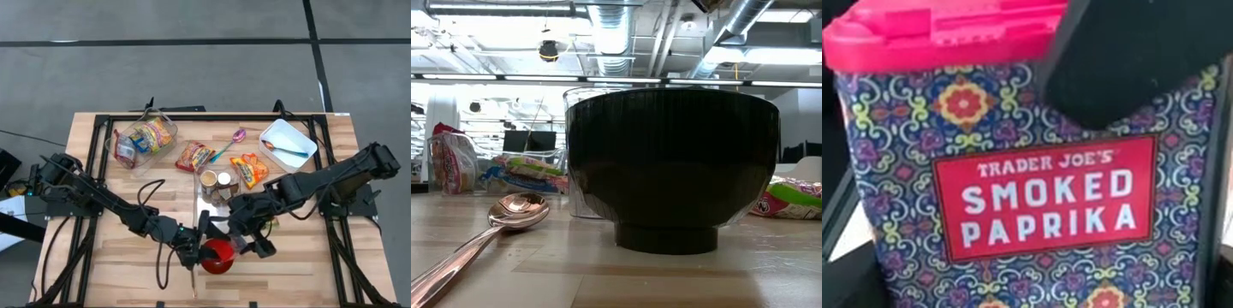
camera-to-red lid at pixel column 936, row 25 distance (millimetres)	74
the red lid at pixel column 936, row 25 ↔ the surface at column 943, row 60 distance (millimetres)	5
the surface at column 922, row 5 distance from lens (millimetres)	77
camera-to-surface at column 1138, row 204 distance (millimetres)	86
3D dist the surface at column 1159, row 229 to the surface at column 1079, row 30 (millimetres)	40
viewer distance to the surface at column 930, row 246 (millimetres)	86
estimated 3D distance, the surface at column 1138, row 204 to the surface at column 930, row 246 (millimetres)	36
the surface at column 1159, row 229 depth (millimetres)	89
